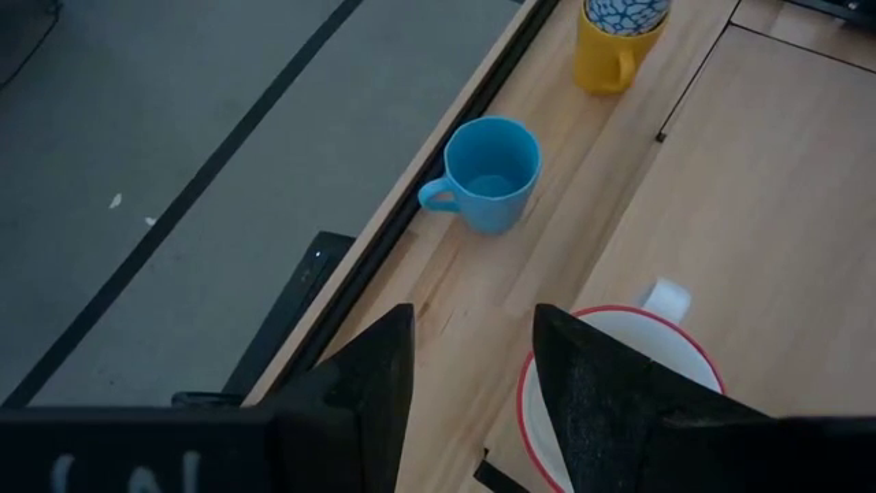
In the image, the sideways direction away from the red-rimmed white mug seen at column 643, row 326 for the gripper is left.
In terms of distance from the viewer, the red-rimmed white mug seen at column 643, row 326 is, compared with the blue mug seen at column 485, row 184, closer.
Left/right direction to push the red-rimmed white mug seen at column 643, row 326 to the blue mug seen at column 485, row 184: left.
